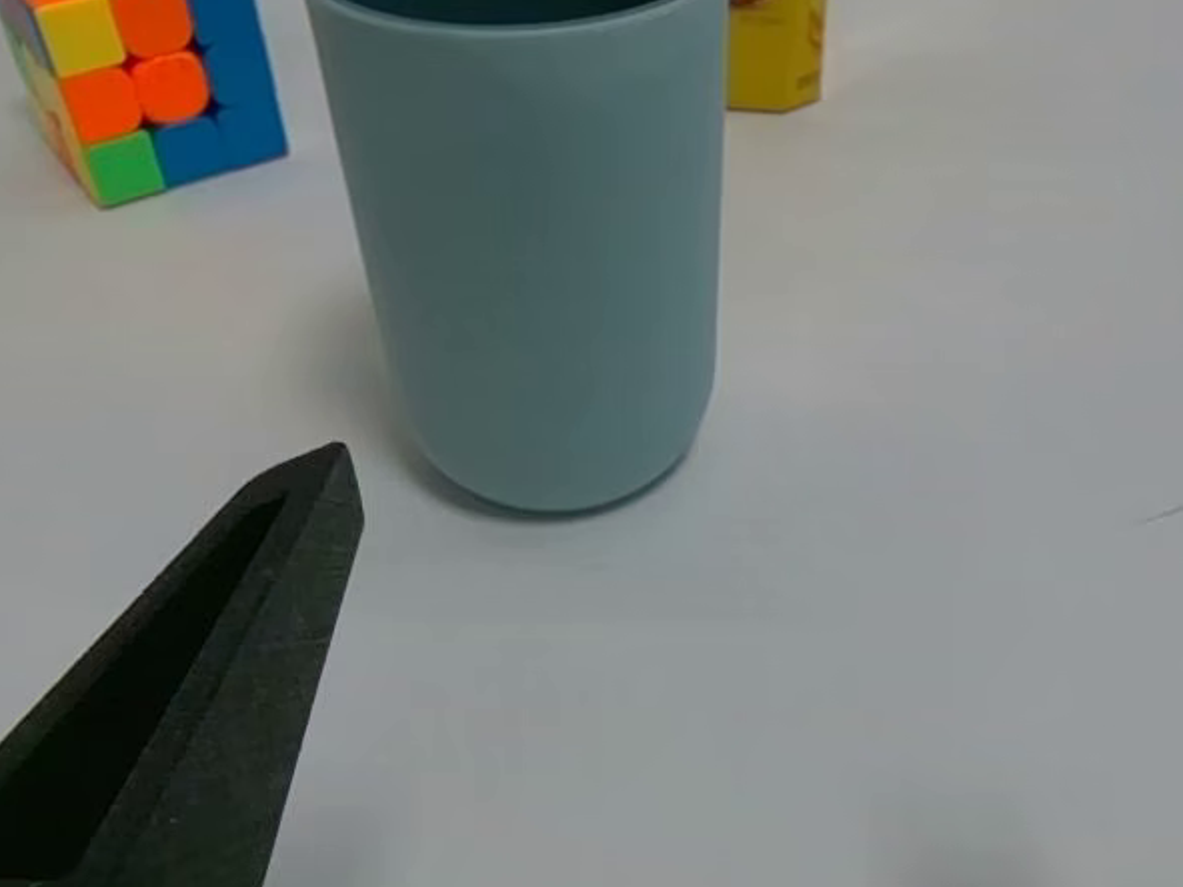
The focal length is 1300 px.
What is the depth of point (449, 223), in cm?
21.3
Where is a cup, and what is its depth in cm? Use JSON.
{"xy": [531, 193], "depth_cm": 20.8}
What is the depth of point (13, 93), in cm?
40.7
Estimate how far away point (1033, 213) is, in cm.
36.3
